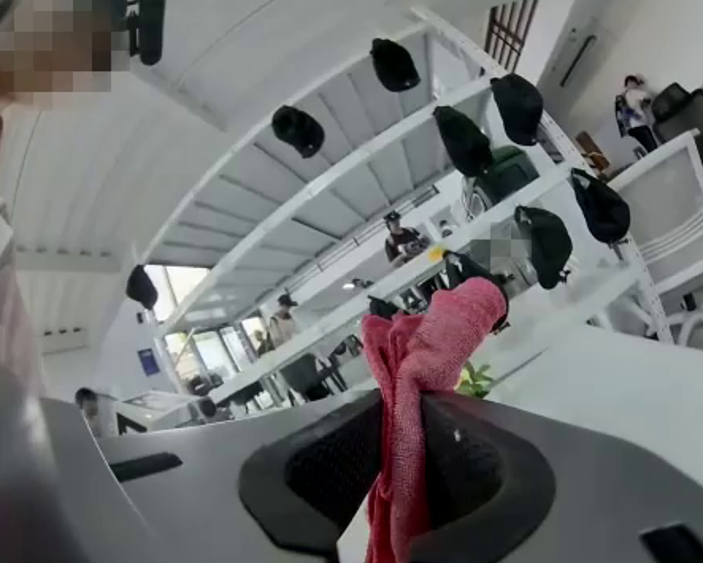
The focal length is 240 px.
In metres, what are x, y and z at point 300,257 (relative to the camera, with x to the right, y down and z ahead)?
(-0.296, -0.136, 1.402)

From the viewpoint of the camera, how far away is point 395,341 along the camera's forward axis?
0.103 meters

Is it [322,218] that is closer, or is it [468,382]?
[468,382]

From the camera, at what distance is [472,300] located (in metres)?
0.102

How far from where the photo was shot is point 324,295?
619.7 cm

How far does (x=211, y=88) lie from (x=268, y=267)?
4.856 ft

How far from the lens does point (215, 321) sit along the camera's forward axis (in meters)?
1.495

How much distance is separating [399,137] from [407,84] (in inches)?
8.70

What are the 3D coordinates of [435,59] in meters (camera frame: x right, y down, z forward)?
(0.376, -1.154, 0.903)

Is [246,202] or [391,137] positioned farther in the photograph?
[246,202]

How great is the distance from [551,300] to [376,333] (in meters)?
0.994

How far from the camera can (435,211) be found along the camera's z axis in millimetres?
5288

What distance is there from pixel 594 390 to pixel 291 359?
89.3 centimetres

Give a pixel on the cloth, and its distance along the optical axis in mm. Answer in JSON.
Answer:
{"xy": [414, 346], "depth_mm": 99}

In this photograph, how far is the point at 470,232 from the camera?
2.095 feet

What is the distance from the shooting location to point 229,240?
1.592 meters

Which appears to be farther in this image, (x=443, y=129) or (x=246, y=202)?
(x=246, y=202)

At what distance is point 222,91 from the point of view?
1476 millimetres
